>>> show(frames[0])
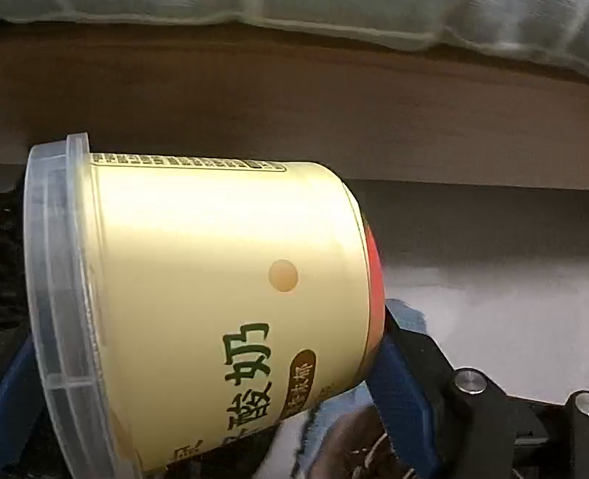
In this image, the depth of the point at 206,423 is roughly 8.0 cm.
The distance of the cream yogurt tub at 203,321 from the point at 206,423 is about 2.2 cm.
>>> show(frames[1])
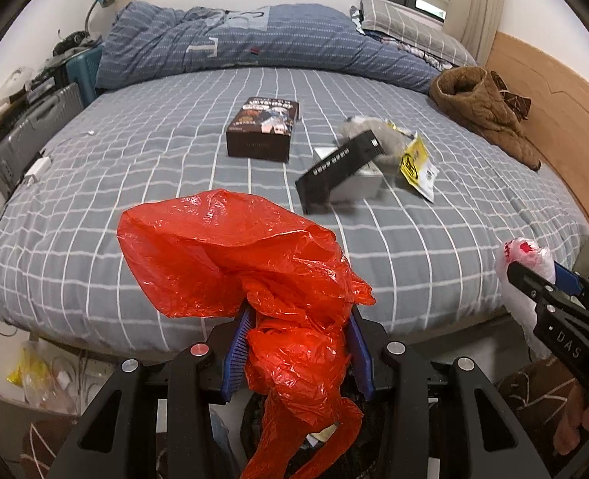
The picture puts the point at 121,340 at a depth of 20.1 cm.
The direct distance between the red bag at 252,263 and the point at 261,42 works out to 94.5 cm.
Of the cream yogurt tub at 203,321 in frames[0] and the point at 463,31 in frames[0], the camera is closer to the cream yogurt tub at 203,321 in frames[0].
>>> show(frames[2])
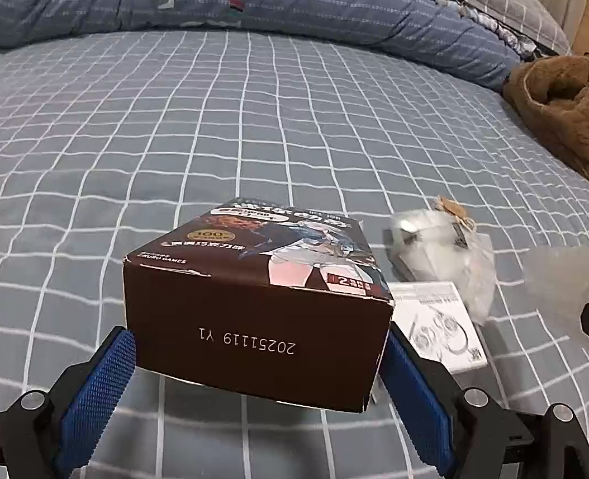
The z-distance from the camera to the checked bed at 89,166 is 29.6 cm.
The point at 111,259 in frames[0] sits 6.9 cm from the camera.
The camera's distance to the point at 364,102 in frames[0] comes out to 19.3 cm.
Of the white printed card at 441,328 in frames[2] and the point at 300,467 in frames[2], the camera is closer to the point at 300,467 in frames[2].
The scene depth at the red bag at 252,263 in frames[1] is 9.4 cm.
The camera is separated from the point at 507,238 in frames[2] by 34.0 cm.
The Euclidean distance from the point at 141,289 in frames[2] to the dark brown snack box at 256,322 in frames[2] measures 3.8 cm.
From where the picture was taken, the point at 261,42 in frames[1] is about 67.1 cm away.
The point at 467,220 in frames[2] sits 34.4 cm from the camera.
